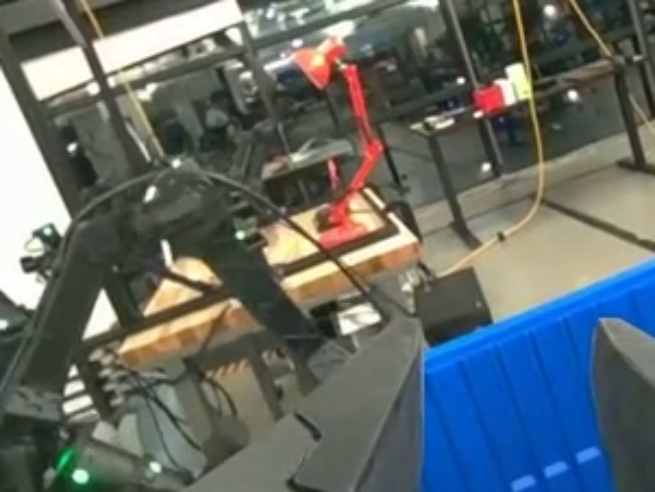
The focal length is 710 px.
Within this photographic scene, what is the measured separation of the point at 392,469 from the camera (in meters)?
0.07

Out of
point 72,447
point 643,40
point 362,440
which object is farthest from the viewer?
point 643,40

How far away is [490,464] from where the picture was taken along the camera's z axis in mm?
606

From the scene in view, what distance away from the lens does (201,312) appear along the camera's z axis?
1.92 meters

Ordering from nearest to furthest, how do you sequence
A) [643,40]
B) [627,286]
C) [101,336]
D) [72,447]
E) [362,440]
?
1. [362,440]
2. [627,286]
3. [72,447]
4. [101,336]
5. [643,40]

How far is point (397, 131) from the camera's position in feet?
17.06

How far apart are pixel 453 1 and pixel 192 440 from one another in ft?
13.04

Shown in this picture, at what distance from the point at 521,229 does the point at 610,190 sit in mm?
738

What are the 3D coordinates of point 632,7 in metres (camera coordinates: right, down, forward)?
(2.158, -1.701, 4.711)

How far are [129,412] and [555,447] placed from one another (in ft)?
5.20

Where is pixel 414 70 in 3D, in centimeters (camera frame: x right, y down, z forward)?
(64.9, -129.1, 517.1)

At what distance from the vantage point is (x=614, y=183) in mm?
4767

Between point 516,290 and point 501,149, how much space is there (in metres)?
1.78

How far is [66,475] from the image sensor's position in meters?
0.68

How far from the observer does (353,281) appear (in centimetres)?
178.6

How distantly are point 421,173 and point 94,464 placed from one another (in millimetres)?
4643

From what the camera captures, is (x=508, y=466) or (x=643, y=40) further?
(x=643, y=40)

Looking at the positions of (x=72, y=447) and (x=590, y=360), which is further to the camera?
(x=72, y=447)

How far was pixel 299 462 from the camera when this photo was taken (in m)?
0.07

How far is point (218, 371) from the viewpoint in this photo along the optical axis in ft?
6.53

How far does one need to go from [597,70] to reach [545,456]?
4.58 metres

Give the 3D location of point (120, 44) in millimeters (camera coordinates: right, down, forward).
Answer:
(-1438, -1439, 5343)

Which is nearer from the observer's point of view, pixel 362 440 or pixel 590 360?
pixel 362 440
